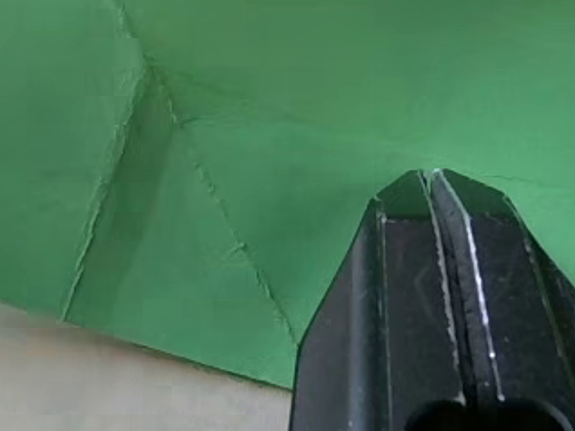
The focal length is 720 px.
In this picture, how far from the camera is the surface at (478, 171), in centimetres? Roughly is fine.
10

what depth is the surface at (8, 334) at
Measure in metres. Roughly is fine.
0.10

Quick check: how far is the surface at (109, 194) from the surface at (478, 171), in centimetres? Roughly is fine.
5

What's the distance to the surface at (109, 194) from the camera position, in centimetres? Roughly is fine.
10

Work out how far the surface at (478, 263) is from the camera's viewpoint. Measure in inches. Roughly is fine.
3

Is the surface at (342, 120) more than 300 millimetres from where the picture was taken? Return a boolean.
false

